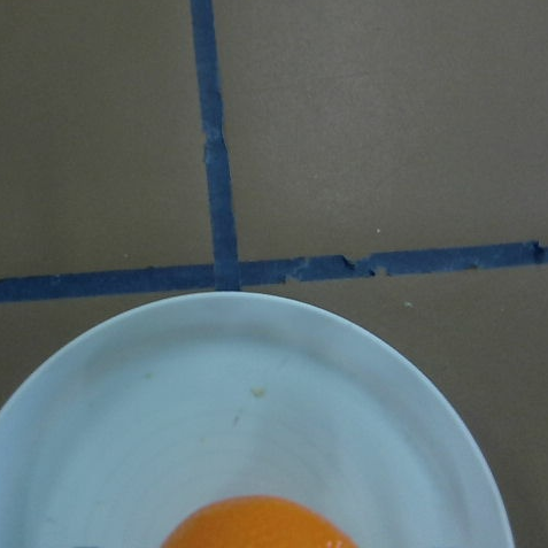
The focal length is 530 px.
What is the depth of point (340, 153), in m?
0.226
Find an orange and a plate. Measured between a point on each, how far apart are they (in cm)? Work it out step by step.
Orange: at (308, 530), depth ≈ 18.5 cm
Plate: at (193, 401), depth ≈ 20.0 cm
Difference in the image plane ≈ 5.8 cm
Depth difference = 20.0 − 18.5 = 1.5 cm
Distance = √(difference in the image plane² + depth difference²) = √(5.8² + 1.5²) = 6.0 cm
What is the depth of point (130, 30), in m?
0.239
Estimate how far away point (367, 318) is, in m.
0.211
